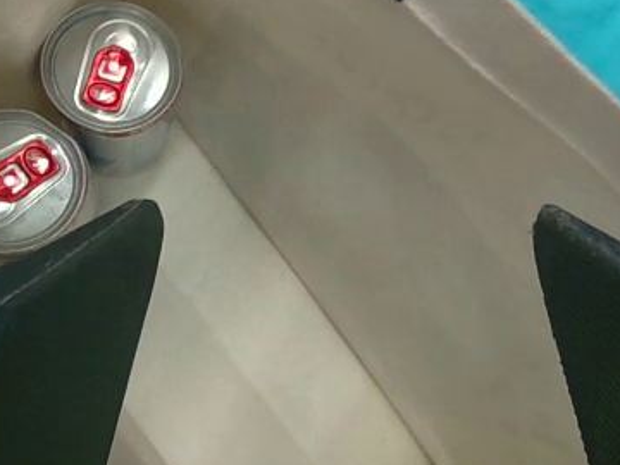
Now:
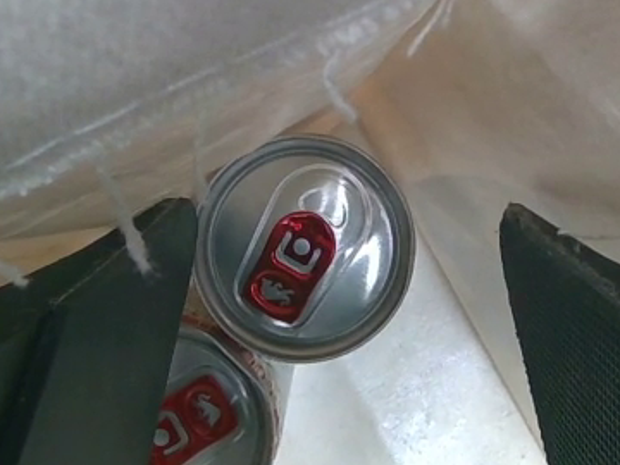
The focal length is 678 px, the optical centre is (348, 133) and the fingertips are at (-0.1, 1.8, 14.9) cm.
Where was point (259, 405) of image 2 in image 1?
[76, 157]
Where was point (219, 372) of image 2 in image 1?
[45, 136]
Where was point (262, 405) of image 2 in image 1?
[78, 157]
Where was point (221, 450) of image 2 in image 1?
[50, 185]
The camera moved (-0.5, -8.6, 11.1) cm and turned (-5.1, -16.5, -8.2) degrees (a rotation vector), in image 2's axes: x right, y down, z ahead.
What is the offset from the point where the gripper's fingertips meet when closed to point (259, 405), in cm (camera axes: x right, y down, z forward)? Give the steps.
Same point in image 1: (76, 157)
Lens distortion: small
Without the rotation = (76, 157) rotated by (5.1, 16.5, 8.2) degrees = (287, 74)
Parallax in y = 74 - 405 = -331 px
Pixels from centre = 74 - 133 = -59 px
Depth = (focal length × move down - pixels from centre × move ahead) / parallax = (678 × (-8.6) - (-59) × 11.1) / (-331) = (-5830.8 - (-654.9)) / (-331) = -5175.9 / (-331) = 15.6 cm
Right of the camera = (x - centre x) × depth / focal length = (259 - 348) × 15.6 / 678 = -2.0 cm
Down from the camera = (y - centre y) × depth / focal length = (405 - 133) × 15.6 / 678 = 6.3 cm
From the fingertips = (right, down, depth) - fingertips = (-2.0, 6.3, 15.6) - (-0.1, 1.8, 14.9) = (-1.9, 4.5, 0.7) cm
Would closing now pinch that exact spot? no
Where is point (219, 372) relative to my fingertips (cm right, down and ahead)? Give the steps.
Same point in image 1: (45, 136)
Lens distortion: small
Without the rotation = (45, 136) rotated by (5.1, 16.5, 8.2) degrees = (263, 51)
Parallax in y = 51 - 372 = -321 px
Pixels from centre = 51 - 133 = -82 px
Depth = (focal length × move down - pixels from centre × move ahead) / parallax = (678 × (-8.6) - (-82) × 11.1) / (-321) = (-5830.8 - (-910.2)) / (-321) = -4920.6 / (-321) = 15.3 cm
Right of the camera = (x - centre x) × depth / focal length = (219 - 348) × 15.3 / 678 = -2.9 cm
Down from the camera = (y - centre y) × depth / focal length = (372 - 133) × 15.3 / 678 = 5.4 cm
From the fingertips = (right, down, depth) - fingertips = (-2.9, 5.4, 15.3) - (-0.1, 1.8, 14.9) = (-2.8, 3.6, 0.4) cm
Would closing now pinch that exact spot? no
